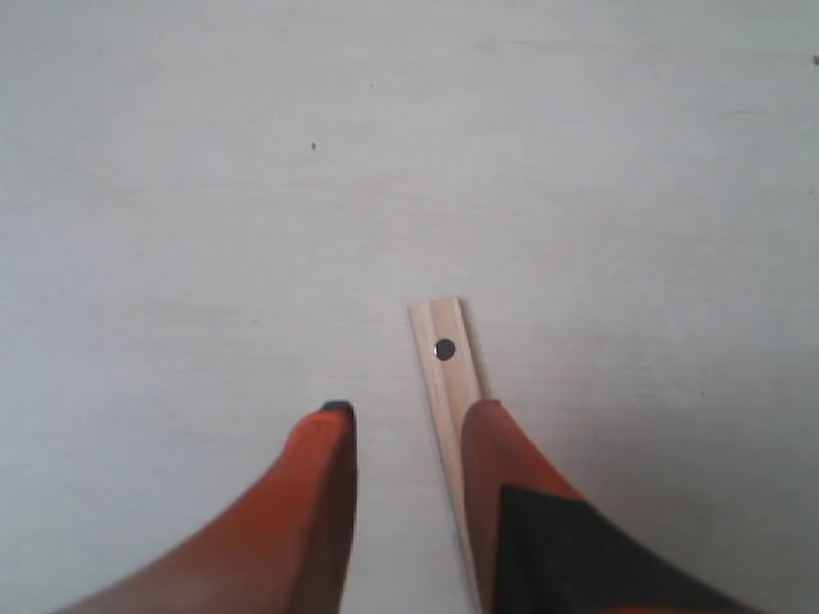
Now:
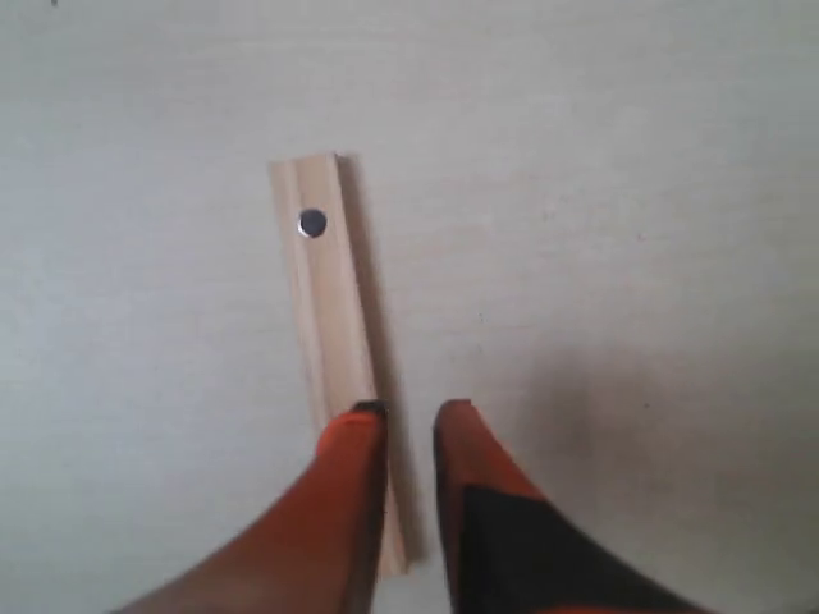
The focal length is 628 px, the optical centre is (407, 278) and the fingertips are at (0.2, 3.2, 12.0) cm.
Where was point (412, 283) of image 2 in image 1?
[530, 402]
